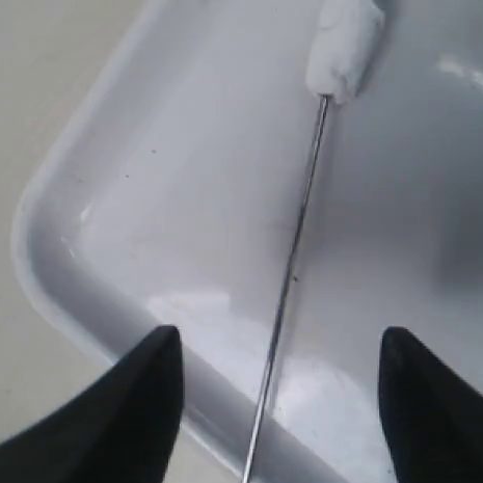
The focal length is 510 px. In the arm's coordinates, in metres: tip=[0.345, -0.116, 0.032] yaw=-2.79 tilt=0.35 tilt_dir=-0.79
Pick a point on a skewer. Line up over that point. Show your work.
Skewer: at (289, 282)
Spot straight below the gripper: (301, 322)
Offset right in the image ≈ -0.004 m
Offset up in the image ≈ 0.012 m
Image right, in the arm's axes = (cos(yaw), sin(yaw)) = (cos(-2.79), sin(-2.79)) = (-0.939, -0.344)
Image up, in the arm's axes = (-sin(yaw), cos(yaw)) = (0.344, -0.939)
Move = offset right × image right + offset up × image up = -0.004 × (-0.939, -0.344) + 0.012 × (0.344, -0.939) = (0.008, -0.010) m
Goal = tip + move = (0.345, -0.116) + (0.008, -0.010) = (0.353, -0.126) m
Distance to move = √(0.008² + (-0.010)²) = 0.013 m
Lined up to begin with (within 0.02 m)? 0.013 < 0.02, so yes
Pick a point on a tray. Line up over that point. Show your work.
Tray: at (61, 282)
Spot straight below the gripper: (301, 322)
Offset right in the image ≈ -0.078 m
Offset up in the image ≈ 0.011 m
Image right, in the arm's axes = (cos(yaw), sin(yaw)) = (cos(-2.79), sin(-2.79)) = (-0.939, -0.344)
Image up, in the arm's axes = (-sin(yaw), cos(yaw)) = (0.344, -0.939)
Move = offset right × image right + offset up × image up = -0.078 × (-0.939, -0.344) + 0.011 × (0.344, -0.939) = (0.077, 0.017) m
Goal = tip + move = (0.345, -0.116) + (0.077, 0.017) = (0.422, -0.099) m
Distance to move = √(0.077² + 0.017²) = 0.079 m
Lined up to begin with (within 0.02 m)? 0.079 ≥ 0.02, so no
